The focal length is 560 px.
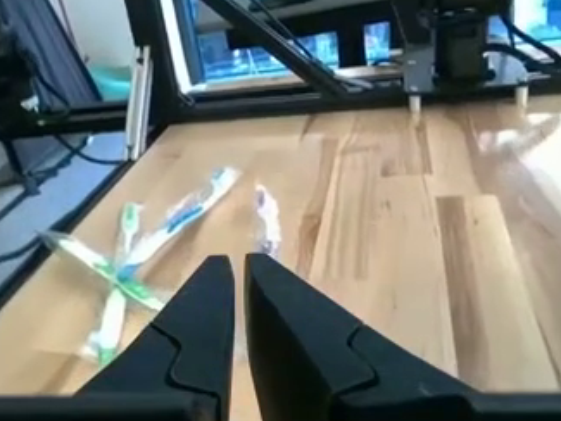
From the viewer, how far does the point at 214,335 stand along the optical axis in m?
0.07

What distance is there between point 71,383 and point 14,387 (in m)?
0.04

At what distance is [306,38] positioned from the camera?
1.01 meters

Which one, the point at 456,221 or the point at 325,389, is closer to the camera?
the point at 325,389

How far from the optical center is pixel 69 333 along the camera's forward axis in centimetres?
36.7

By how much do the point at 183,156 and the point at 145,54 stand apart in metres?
0.15

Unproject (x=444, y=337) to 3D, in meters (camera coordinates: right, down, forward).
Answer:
(0.089, 0.070, 0.335)

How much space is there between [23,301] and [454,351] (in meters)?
0.30

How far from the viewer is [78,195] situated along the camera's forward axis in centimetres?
56.1

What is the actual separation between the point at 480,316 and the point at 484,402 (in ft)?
1.07

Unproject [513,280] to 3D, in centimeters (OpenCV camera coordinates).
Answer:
(14.0, 4.2, 37.1)

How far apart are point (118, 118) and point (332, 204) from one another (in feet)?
1.24

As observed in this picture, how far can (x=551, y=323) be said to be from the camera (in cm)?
33.6

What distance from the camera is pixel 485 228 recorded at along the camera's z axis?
0.43m

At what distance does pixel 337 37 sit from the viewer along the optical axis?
103.9 centimetres

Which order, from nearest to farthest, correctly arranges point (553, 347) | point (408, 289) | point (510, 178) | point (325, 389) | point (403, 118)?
1. point (325, 389)
2. point (553, 347)
3. point (408, 289)
4. point (510, 178)
5. point (403, 118)

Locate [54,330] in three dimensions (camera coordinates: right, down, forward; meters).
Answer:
(-0.156, 0.083, 0.370)

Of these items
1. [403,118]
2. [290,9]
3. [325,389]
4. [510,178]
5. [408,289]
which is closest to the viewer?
[325,389]

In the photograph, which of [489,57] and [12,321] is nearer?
[12,321]

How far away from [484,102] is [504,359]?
388mm

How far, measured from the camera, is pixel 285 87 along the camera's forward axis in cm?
71.8

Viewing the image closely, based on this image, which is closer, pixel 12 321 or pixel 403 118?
pixel 12 321

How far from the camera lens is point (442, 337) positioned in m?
0.34
